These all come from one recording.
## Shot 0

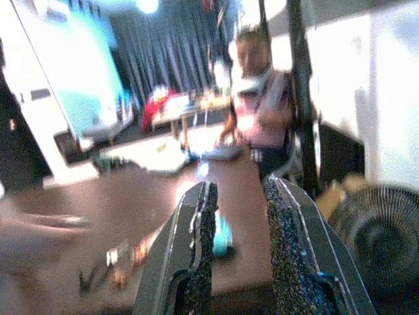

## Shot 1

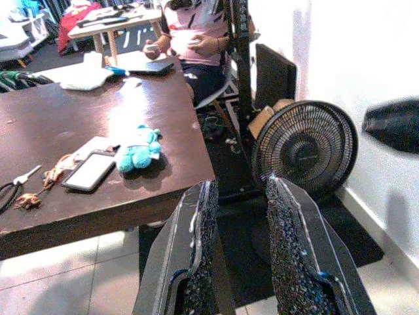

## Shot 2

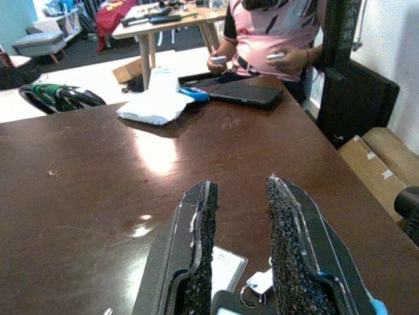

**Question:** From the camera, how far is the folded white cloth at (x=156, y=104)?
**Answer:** 22.1 in

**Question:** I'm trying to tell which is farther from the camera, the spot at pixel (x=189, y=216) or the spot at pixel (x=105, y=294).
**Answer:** the spot at pixel (x=105, y=294)

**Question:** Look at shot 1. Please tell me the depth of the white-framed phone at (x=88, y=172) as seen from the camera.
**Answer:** 18.0 in

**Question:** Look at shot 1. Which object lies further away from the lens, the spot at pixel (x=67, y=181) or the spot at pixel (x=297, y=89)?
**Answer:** the spot at pixel (x=297, y=89)

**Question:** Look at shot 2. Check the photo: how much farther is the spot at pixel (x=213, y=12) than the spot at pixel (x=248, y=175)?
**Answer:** 37.7 in

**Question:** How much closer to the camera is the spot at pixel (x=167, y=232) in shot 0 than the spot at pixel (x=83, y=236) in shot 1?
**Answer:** 13.4 in

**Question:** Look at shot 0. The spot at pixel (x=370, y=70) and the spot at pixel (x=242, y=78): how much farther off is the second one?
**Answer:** 10.0 in

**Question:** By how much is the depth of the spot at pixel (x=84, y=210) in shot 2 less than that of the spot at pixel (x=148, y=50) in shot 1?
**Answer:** 33.7 in

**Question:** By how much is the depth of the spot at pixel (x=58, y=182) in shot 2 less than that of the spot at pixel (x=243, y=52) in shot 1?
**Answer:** 28.3 in

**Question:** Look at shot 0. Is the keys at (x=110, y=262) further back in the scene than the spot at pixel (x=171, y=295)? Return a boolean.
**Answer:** true

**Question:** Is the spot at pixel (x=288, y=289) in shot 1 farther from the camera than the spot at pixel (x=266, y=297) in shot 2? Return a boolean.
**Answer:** false

